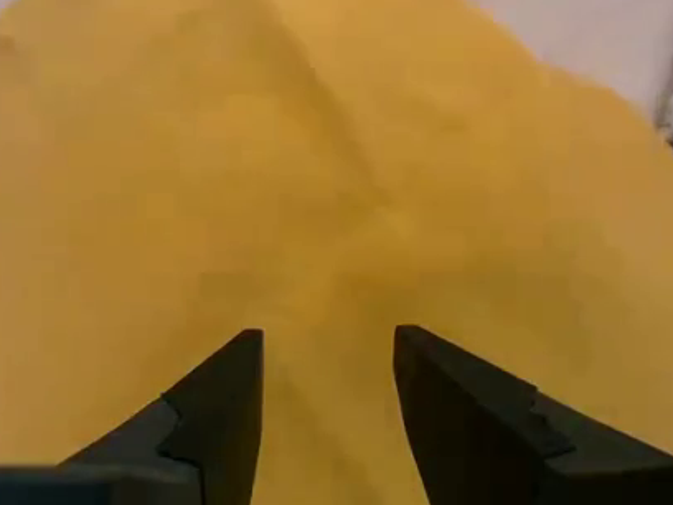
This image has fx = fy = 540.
**Could you work out the distance between pixel (363, 248) and pixel (70, 352) in centimeters? Digits only.**
8.9

**Looking at this photo, what's the depth of pixel (363, 248) in centimeters? Digits only.**
14.9

**Is pixel (588, 155) in excess of 20 cm from the lens? Reply YES or NO.**
NO

**So how far is pixel (599, 93) from pixel (629, 274) in centimeters? Digits only.**
5.1

